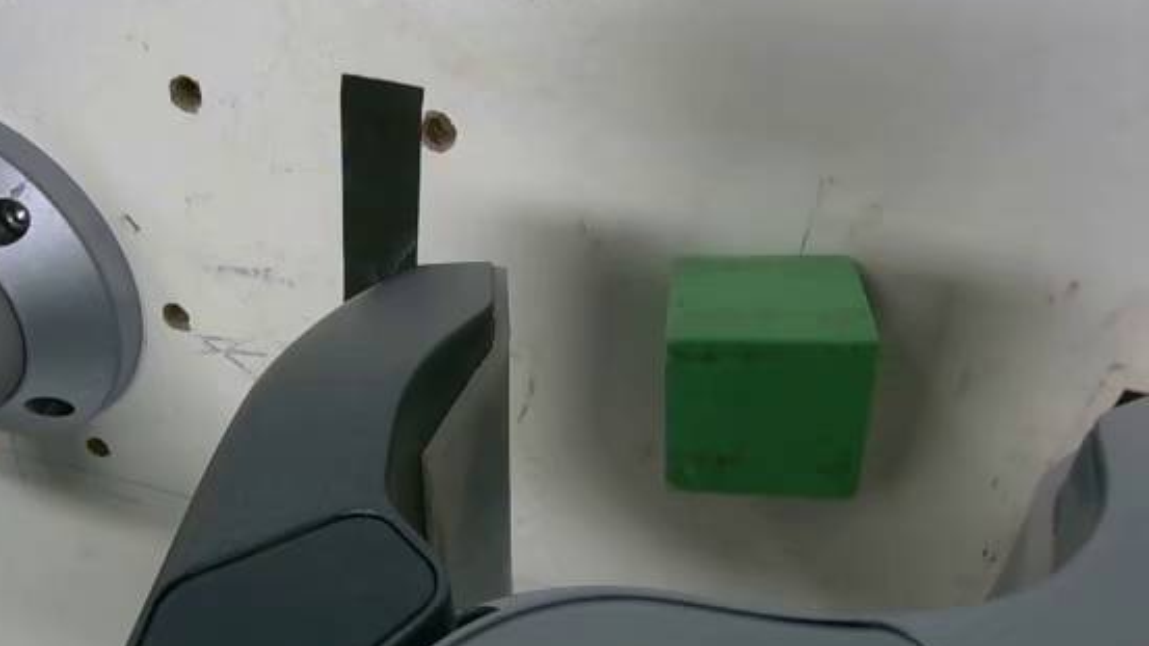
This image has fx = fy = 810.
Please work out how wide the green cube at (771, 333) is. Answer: 3.8 cm
